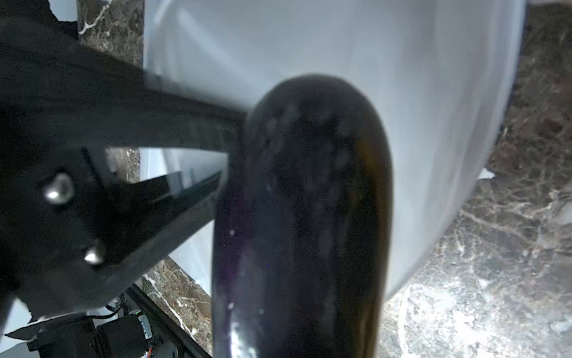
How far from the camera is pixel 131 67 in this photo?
3.17 inches

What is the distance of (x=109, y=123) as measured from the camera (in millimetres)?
74

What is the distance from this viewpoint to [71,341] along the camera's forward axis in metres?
0.371

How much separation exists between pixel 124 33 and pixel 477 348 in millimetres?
499

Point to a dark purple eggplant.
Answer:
(302,246)

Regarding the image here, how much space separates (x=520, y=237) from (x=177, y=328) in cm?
39.8

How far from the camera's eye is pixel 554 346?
148mm

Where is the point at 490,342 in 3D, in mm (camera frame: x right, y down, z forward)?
(115, 86, 166)

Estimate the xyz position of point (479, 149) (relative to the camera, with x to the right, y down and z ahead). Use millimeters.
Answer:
(103, -14, 171)

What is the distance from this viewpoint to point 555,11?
0.151 metres

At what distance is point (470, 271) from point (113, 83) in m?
0.188

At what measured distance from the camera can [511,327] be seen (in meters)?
0.160

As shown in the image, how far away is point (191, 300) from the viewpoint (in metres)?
0.373

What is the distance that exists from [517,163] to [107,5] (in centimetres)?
52.7

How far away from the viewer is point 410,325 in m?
0.195

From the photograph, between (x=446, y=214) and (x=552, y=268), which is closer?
(x=552, y=268)

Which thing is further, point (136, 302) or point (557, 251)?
point (136, 302)

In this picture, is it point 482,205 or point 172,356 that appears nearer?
point 482,205
